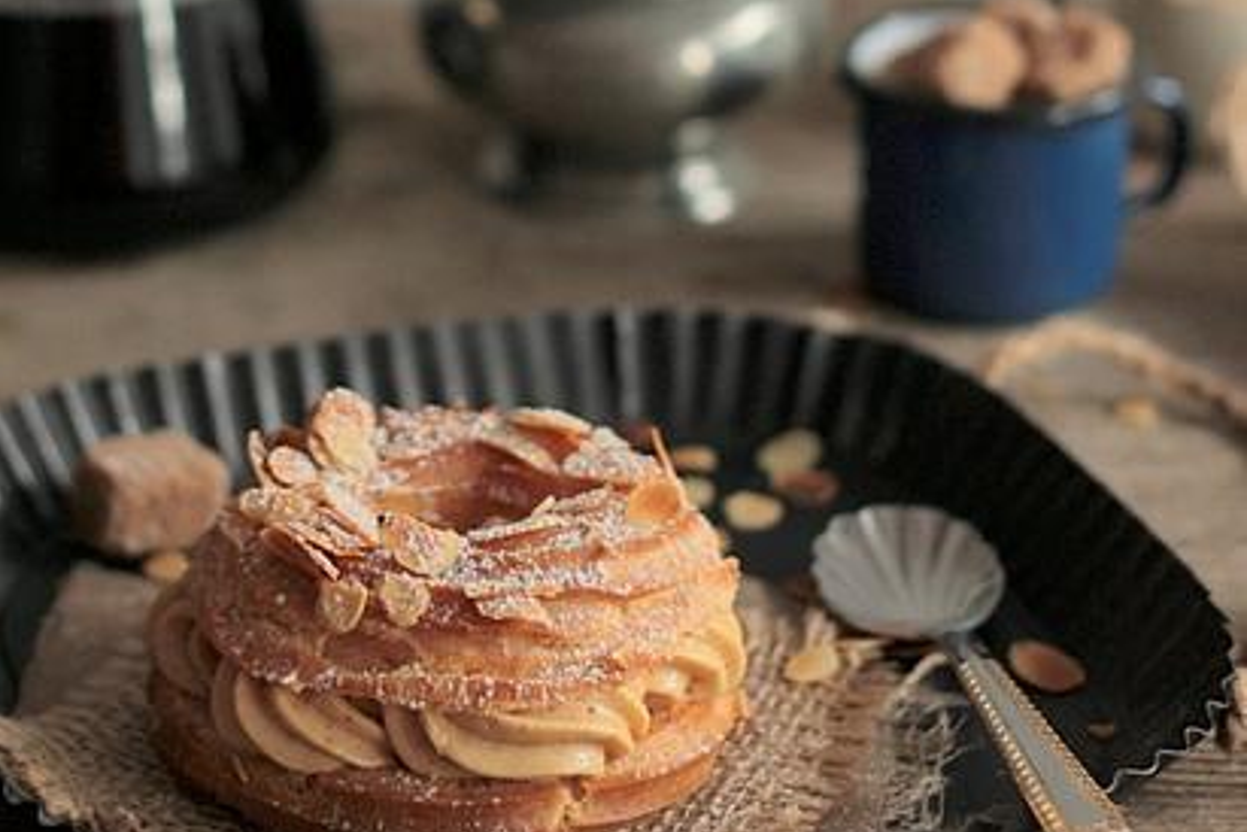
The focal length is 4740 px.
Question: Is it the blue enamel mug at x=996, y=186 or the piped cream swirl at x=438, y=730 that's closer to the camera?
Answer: piped cream swirl

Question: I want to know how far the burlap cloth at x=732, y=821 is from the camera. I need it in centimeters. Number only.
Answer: 80.3

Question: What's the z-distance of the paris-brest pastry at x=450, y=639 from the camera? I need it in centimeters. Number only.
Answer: 79.3

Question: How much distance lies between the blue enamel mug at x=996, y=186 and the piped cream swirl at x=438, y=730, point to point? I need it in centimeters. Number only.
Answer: 26.1

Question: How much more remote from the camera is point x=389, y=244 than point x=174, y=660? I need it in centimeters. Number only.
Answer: 24.4

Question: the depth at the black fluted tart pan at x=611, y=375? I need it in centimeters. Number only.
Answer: 97.3

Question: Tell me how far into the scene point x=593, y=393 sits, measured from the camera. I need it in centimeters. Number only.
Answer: 96.9

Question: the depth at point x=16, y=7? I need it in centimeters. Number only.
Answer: 102.8

